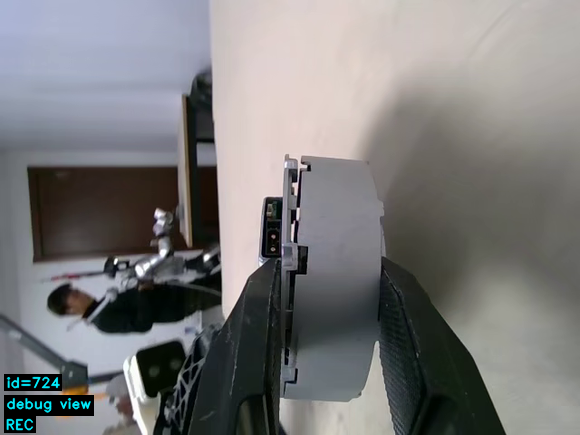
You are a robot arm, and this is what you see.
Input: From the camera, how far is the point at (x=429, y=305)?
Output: 7.5 cm
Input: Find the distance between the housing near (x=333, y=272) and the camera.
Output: 8.8 cm
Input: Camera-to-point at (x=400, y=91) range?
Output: 15.4 cm
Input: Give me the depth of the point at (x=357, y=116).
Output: 18.9 cm
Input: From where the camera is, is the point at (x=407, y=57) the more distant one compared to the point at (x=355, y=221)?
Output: yes
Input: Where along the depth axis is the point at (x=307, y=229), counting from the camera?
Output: 9.1 cm
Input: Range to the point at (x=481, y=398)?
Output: 6.0 cm
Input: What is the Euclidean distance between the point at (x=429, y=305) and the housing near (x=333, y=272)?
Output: 2.3 cm
